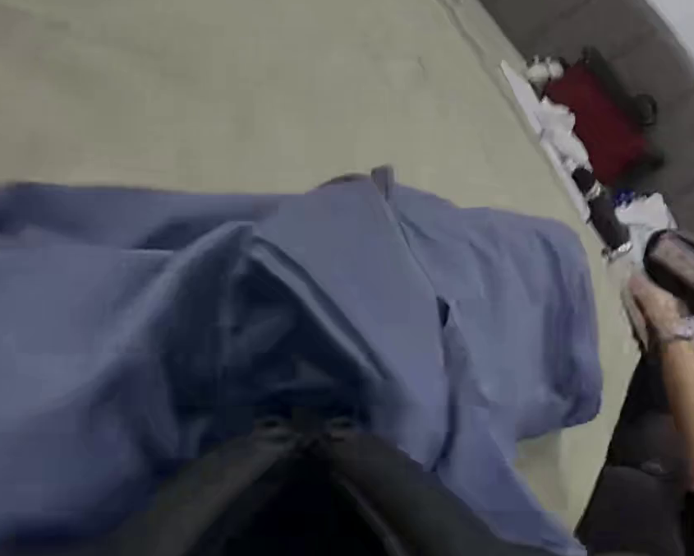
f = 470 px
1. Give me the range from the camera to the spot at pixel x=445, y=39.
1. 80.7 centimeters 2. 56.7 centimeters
2. 56.7 centimeters
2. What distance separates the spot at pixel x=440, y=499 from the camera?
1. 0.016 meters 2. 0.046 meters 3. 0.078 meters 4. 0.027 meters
3. 0.078 meters
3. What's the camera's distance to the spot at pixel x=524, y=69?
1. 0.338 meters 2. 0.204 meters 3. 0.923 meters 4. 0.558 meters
3. 0.923 meters
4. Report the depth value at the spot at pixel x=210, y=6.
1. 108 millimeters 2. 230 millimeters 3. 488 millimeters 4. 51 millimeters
2. 230 millimeters
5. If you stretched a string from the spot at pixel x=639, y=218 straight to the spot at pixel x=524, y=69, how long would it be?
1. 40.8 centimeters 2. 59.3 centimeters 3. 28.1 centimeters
1. 40.8 centimeters
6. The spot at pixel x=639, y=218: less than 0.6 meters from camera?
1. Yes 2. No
2. No
